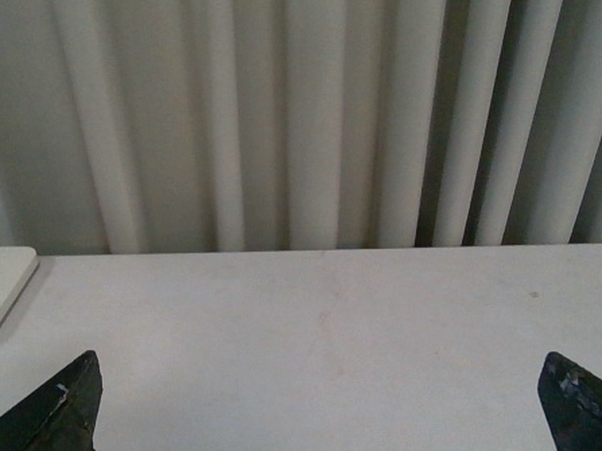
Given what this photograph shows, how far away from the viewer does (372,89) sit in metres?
0.594

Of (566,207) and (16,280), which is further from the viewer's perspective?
(566,207)

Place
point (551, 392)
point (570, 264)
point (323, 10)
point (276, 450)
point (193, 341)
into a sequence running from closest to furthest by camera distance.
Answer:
point (551, 392) < point (276, 450) < point (193, 341) < point (323, 10) < point (570, 264)

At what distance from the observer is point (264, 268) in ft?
1.895

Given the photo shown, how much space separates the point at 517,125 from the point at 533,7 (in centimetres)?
11.4

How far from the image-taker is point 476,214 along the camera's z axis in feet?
2.128

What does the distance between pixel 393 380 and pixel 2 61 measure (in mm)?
505

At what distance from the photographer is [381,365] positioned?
450mm

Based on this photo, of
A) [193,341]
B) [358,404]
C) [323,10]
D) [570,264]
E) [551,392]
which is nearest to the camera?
[551,392]

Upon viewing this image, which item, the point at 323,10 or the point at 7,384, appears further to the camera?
the point at 323,10

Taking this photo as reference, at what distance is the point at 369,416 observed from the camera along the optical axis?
1.312 feet

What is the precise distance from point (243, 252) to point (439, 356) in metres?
0.293

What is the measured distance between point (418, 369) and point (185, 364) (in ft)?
0.638

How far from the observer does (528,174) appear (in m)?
0.635

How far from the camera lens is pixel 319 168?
597mm

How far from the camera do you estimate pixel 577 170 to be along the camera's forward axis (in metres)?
0.600

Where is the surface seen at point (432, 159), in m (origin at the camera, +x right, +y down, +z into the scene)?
(0.150, -0.075, 0.629)

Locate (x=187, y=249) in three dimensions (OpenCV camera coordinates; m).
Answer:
(-0.146, 0.031, 0.682)

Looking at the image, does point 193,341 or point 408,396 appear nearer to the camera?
point 408,396

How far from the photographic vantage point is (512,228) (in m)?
0.670

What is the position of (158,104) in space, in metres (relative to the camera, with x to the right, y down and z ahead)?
(-0.157, -0.133, 0.584)

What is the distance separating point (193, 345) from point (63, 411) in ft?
1.308

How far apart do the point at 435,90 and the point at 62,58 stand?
39.7cm
